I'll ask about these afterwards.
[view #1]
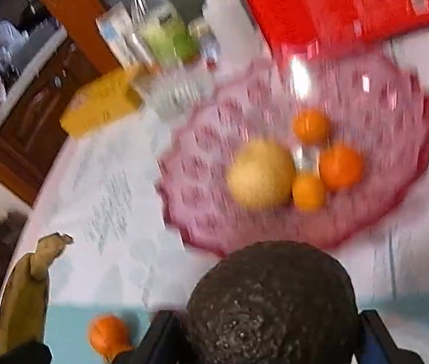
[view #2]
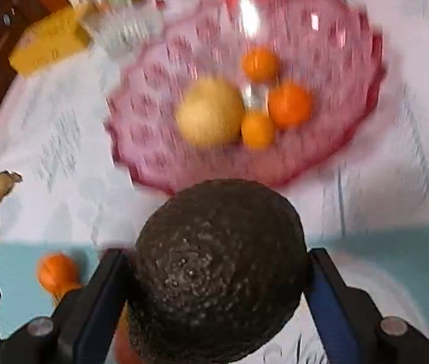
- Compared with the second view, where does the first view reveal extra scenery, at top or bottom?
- top
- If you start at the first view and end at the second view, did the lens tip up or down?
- down
